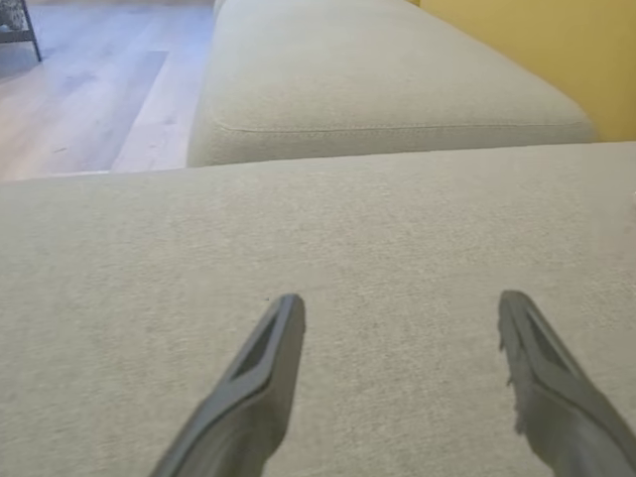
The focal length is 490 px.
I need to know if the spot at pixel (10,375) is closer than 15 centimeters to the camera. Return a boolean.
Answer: false
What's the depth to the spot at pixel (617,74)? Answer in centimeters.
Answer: 66.6 centimeters
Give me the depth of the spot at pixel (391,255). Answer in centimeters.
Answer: 28.8 centimeters
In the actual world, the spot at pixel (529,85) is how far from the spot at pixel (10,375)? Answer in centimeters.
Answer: 73.4 centimeters
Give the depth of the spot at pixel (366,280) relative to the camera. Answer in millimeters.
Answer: 269 millimeters
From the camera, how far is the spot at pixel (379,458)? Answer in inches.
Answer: 7.2 inches
